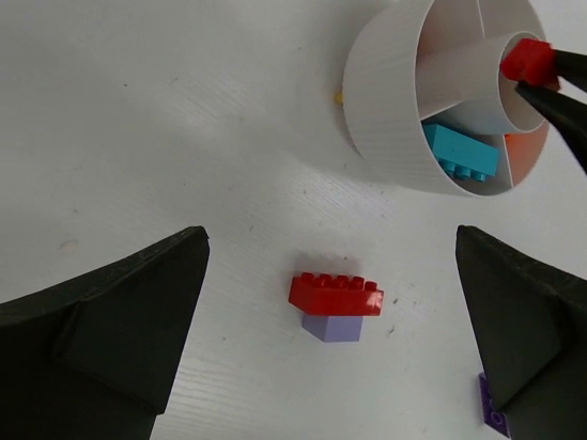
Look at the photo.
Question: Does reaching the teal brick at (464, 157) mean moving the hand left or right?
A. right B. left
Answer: A. right

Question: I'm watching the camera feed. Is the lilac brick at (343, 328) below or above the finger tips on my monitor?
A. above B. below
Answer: B. below

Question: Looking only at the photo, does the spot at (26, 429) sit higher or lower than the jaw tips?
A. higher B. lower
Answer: B. lower

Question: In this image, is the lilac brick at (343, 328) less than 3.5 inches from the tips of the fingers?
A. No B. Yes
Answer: A. No

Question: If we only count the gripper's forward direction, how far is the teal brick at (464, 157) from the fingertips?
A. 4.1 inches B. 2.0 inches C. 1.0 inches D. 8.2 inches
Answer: A. 4.1 inches

